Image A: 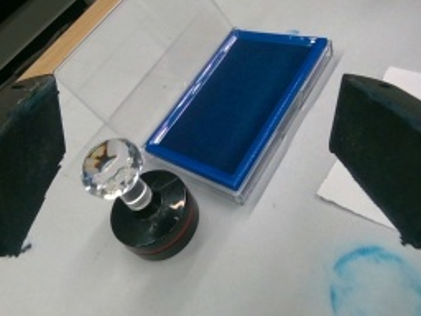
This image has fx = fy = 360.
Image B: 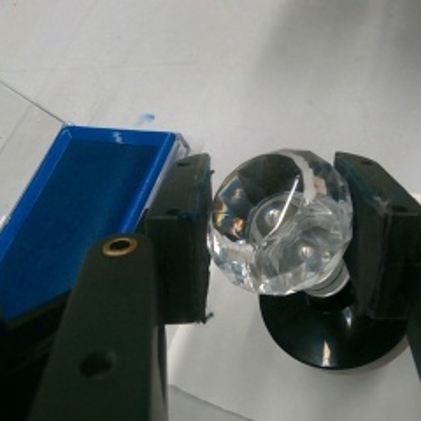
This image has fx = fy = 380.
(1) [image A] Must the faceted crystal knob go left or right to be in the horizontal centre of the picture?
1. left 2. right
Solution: 2
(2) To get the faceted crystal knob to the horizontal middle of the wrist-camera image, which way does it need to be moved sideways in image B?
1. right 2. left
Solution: 2
